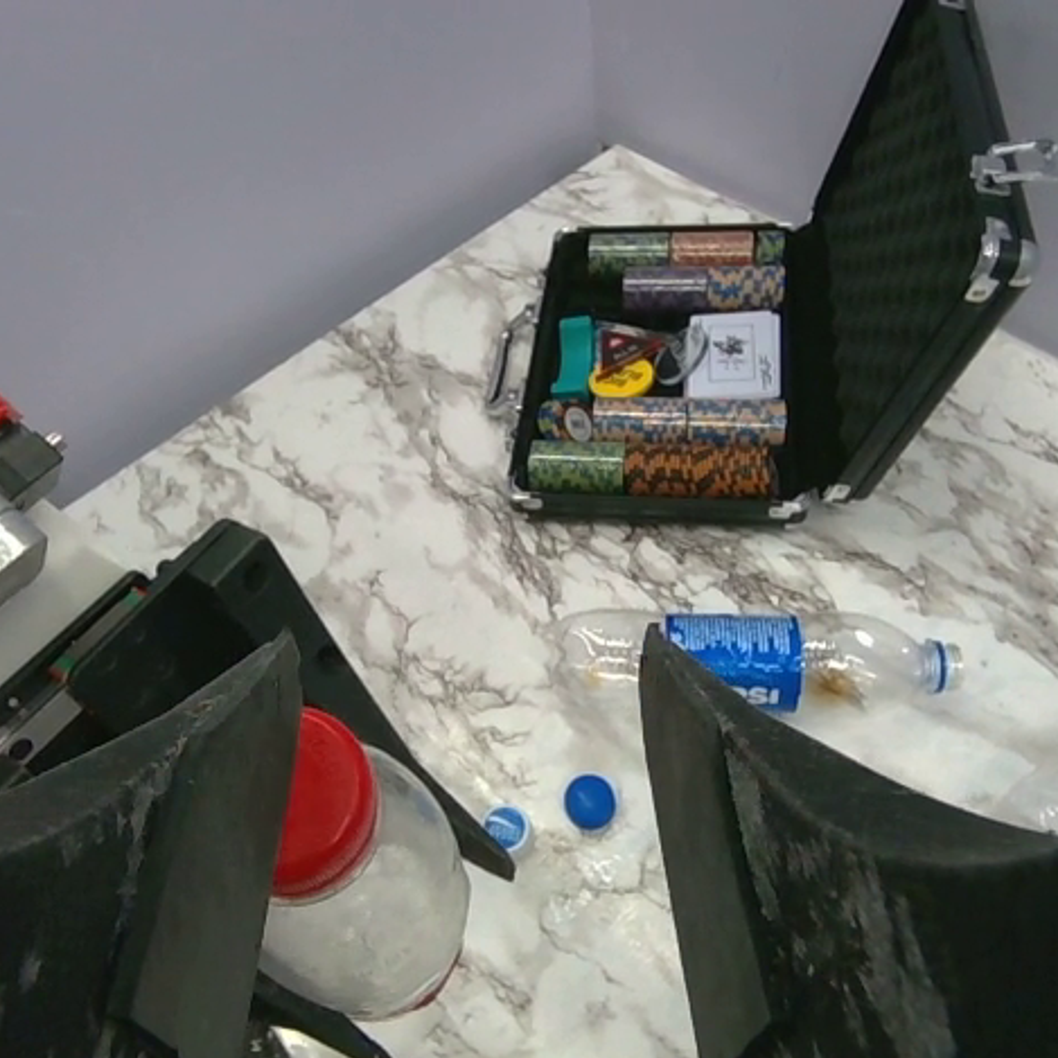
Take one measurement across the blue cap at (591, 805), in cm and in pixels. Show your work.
Physical size ≈ 3.2 cm
Opposite edges: (591, 774), (591, 831)
Size in pixels = 831 - 774 = 57 px
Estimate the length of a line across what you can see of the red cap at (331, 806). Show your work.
Physical size ≈ 2.9 cm
Opposite edges: (317, 891), (345, 729)
Size in pixels = sqrt((345 - 317)^2 + (891 - 729)^2) = 164 px
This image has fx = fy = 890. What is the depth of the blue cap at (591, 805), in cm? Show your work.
Distance = focal length * physical size / size in pixels = 890 * 3.2 / 57 = 50.0 cm
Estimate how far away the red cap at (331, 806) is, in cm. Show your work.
Distance = focal length * physical size / size in pixels = 890 * 2.9 / 164 = 15.7 cm
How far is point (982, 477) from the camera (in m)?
0.618
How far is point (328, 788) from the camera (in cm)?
15.6
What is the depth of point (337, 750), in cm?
15.9
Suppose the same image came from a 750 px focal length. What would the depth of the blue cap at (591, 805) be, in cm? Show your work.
Distance = focal length * physical size / size in pixels = 750 * 3.2 / 57 = 42.1 cm
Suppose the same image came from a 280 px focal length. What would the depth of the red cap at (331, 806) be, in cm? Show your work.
Distance = focal length * physical size / size in pixels = 280 * 2.9 / 164 = 5.0 cm
